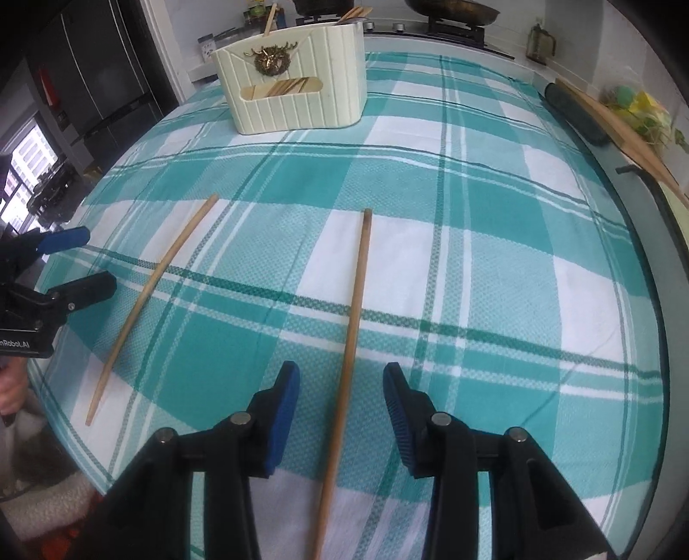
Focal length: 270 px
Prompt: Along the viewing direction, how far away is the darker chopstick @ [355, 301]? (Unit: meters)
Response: 0.154 m.

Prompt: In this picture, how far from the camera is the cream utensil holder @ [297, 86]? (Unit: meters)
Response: That's 0.209 m.

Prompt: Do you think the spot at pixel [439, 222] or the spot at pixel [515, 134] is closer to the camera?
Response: The nearer one is the spot at pixel [439, 222].

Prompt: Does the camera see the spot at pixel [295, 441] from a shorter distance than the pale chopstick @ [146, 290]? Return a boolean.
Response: True

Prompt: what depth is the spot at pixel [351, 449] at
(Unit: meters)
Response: It's 0.117 m away.

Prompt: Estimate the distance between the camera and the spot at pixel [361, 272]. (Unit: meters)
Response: Its depth is about 0.163 m.

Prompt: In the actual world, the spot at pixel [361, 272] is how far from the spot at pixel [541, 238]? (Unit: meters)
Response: I'd say 0.150 m.

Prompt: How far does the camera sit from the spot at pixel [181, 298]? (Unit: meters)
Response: It's about 0.167 m away.

